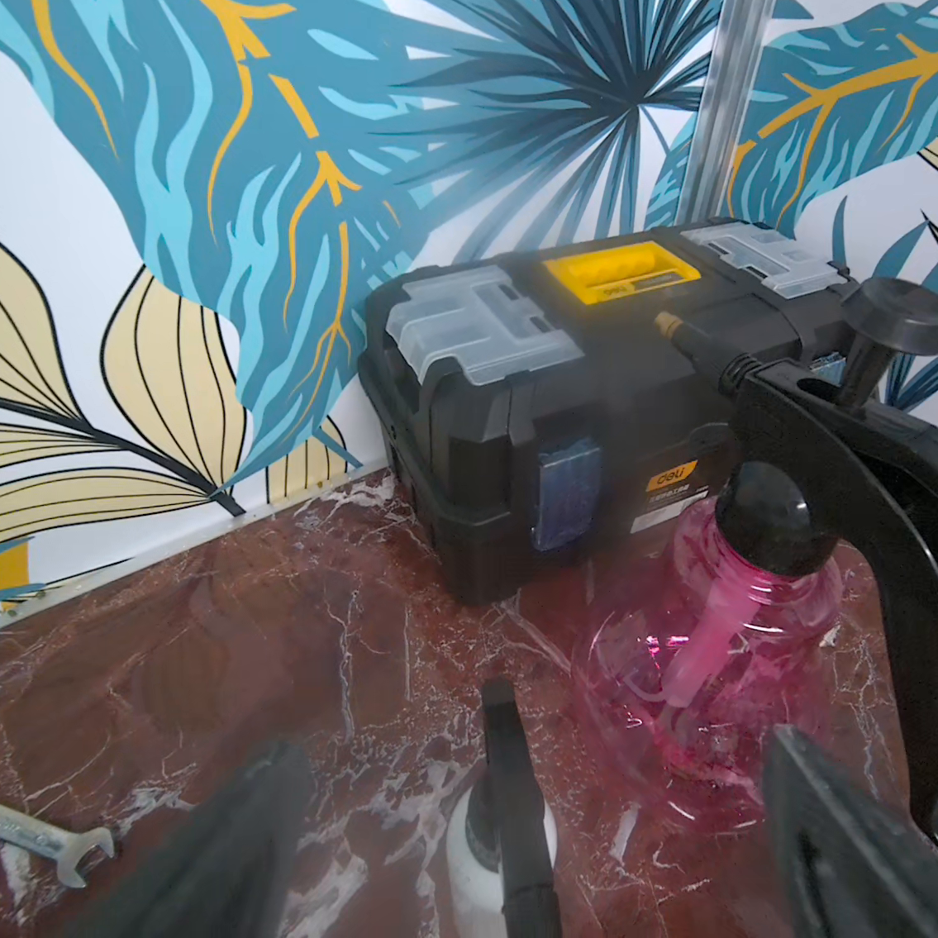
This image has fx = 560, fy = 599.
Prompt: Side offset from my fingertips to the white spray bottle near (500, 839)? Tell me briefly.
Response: Should be 1.0 cm to the left.

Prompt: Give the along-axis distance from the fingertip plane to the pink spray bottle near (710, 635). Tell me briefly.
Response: 13.8 cm or so.

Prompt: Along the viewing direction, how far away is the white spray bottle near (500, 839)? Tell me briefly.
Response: 17.1 cm.

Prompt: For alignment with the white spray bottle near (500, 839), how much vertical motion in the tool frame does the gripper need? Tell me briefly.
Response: 9.2 cm down in the wrist view.

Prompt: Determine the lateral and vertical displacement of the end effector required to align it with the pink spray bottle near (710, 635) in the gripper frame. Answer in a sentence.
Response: Move 8.6 cm to the right and 11.3 cm down.

